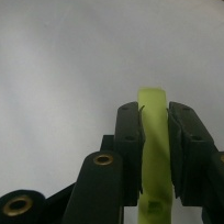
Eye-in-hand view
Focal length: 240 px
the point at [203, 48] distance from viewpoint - 6.9 in
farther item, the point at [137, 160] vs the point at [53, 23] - The point at [53, 23]
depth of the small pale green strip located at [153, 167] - 3.5 in
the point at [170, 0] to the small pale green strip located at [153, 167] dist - 7.0 in
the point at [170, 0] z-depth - 8.3 in
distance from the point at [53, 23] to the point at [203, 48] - 5.1 in
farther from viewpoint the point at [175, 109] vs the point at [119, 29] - The point at [119, 29]
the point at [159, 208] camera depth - 3.3 in
